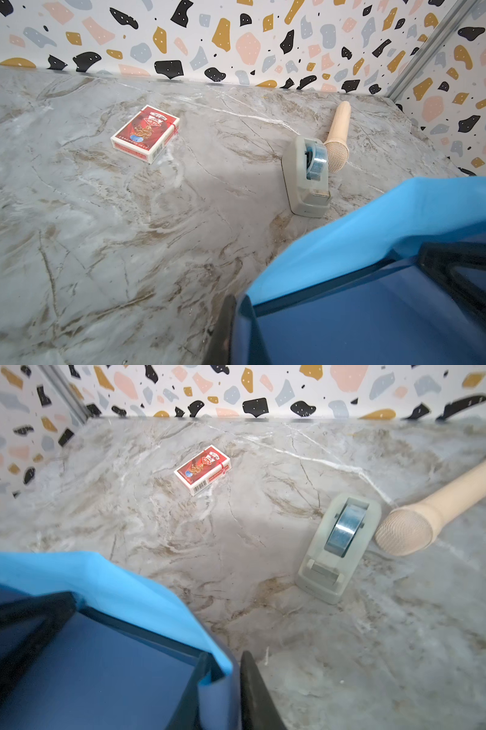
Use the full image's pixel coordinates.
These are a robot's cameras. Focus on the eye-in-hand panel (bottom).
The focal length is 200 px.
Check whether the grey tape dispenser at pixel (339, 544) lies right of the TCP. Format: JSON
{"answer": true}

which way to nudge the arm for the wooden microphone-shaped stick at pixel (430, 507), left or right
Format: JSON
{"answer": "right"}

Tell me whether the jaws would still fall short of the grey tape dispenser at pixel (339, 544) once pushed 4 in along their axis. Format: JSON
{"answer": true}

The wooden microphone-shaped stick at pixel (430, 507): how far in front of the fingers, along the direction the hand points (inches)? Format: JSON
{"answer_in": 6.0}

